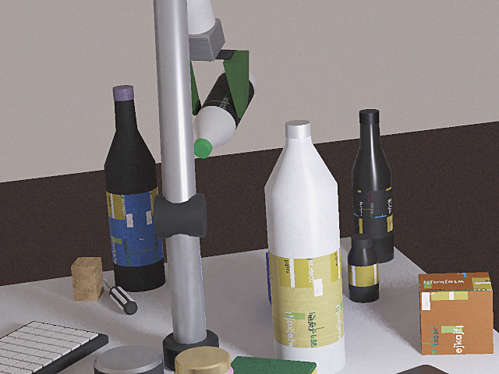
- In this image, which is closer: the surface at (288, 312) or the bottle at pixel (373, 188)?
- The surface at (288, 312).
- Give me the range from the camera to the surface at (173, 58). No need to be exact.
- 1.6 meters.
- Is it more than 0.8 meters from the camera to the surface at (156, 28)?
- Yep.
- What distance separates the surface at (195, 372) from the camera? No need to be exact.
- 1.4 meters.
- Which lies at a shorter distance from the camera: the block at pixel (87, 279) or the box at pixel (456, 313)?
- The box.
- The surface at (427, 332) is how far from the camera? No need to be exact.
- 1.6 meters.
- What is the direct line distance between the surface at (288, 312) and the surface at (66, 358)? No need to be exact.
- 0.3 meters.
- Where along the depth axis is the screwdriver at pixel (122, 298), counting from the camera? No need to be exact.
- 1.9 meters.
